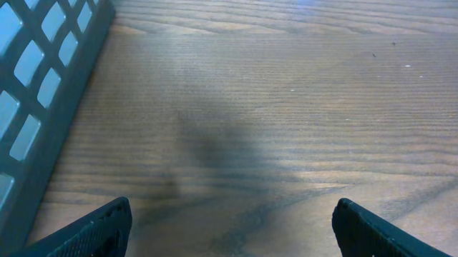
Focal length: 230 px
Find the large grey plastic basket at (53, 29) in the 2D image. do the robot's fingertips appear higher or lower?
lower
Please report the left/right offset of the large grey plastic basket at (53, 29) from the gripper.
112 millimeters left
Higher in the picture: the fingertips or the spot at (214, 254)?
the fingertips
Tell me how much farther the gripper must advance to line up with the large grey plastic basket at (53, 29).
88 millimeters
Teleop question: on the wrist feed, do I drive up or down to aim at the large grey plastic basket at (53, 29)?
up
